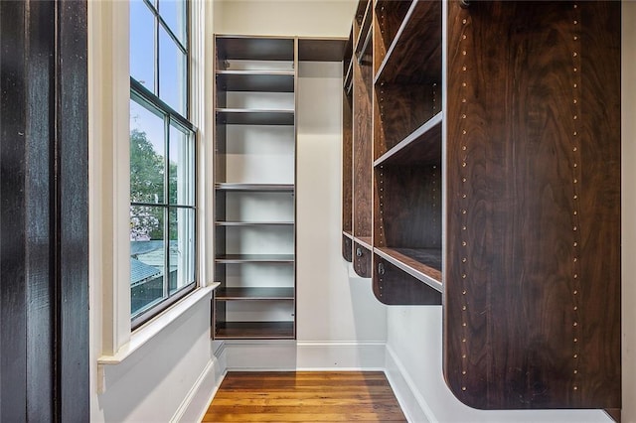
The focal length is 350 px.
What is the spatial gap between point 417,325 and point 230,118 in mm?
1900

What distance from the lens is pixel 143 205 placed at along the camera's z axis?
150 cm

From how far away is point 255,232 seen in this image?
2736 mm

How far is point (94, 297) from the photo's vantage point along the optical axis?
3.54 ft

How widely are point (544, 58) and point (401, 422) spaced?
2.01 meters

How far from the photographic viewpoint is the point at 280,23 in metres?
2.70

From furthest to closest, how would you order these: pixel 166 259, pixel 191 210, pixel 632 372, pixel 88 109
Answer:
pixel 191 210 > pixel 166 259 > pixel 88 109 > pixel 632 372

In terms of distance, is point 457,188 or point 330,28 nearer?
point 457,188

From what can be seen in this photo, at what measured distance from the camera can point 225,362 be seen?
103 inches

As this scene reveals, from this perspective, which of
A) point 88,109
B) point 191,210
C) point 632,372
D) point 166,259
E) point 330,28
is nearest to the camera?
point 632,372

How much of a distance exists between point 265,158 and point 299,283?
1015mm

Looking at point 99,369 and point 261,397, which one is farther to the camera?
point 261,397

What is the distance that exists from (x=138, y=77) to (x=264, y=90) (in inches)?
53.0

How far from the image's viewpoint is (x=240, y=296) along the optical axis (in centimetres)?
246

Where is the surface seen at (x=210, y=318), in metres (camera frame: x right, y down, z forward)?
(-0.72, 0.72, 2.35)

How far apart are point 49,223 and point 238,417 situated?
66.5 inches

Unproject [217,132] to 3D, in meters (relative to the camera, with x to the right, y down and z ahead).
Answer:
(-0.71, -0.55, 2.45)

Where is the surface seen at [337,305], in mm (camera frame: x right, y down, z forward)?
(152, 737, 2748)

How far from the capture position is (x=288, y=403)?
221cm

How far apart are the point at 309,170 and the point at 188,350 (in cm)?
150

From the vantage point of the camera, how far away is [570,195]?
728 millimetres

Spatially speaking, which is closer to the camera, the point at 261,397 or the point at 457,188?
the point at 457,188

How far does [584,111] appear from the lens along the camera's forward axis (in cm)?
73
